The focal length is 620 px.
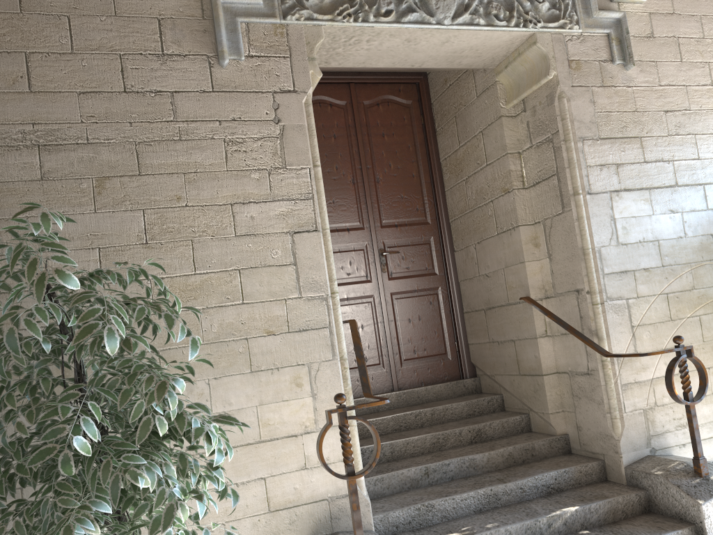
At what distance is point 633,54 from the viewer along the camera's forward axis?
10.3 ft

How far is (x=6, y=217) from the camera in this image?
7.30 ft

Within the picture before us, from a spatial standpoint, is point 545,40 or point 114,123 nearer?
point 114,123

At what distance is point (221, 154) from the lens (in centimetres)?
249

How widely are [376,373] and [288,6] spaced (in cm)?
215

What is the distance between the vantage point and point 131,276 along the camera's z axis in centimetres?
178

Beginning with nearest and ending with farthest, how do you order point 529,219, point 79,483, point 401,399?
point 79,483 < point 529,219 < point 401,399

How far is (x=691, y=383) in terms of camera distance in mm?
3107

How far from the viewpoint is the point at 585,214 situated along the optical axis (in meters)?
3.03

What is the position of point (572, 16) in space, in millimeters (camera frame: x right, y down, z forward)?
(1086, -1405, 3097)

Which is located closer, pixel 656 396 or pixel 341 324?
pixel 341 324

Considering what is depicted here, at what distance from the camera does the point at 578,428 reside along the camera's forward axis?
3.21m

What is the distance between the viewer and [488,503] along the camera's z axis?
2.83m

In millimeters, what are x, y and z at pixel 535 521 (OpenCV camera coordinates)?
(761, 955, 2616)

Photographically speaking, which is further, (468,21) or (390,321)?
(390,321)

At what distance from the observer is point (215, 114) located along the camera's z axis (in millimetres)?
2502

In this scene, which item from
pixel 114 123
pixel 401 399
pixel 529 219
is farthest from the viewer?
pixel 401 399

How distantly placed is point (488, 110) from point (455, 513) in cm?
218

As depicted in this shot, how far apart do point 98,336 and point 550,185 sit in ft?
7.79

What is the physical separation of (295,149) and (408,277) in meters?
1.60

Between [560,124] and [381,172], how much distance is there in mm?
1264

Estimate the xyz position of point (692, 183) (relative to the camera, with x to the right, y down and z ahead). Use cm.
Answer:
(177, -59, 325)

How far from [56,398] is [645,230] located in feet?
9.09
